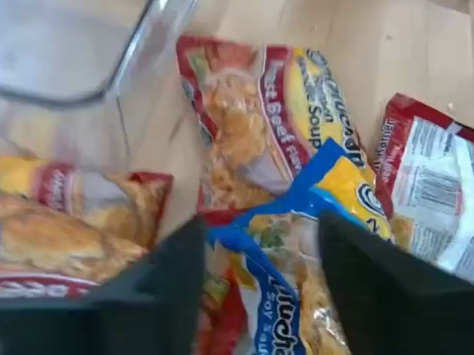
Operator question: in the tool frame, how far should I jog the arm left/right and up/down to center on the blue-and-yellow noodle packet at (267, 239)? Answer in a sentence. Aligning the claw with the blue-and-yellow noodle packet at (267, 239) in the gripper's frame takes 0.7cm right and 2.4cm down.
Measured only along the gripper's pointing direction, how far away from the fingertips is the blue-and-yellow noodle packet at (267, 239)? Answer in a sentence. The along-axis distance from the fingertips to the blue-and-yellow noodle packet at (267, 239) works out to 3.2cm.
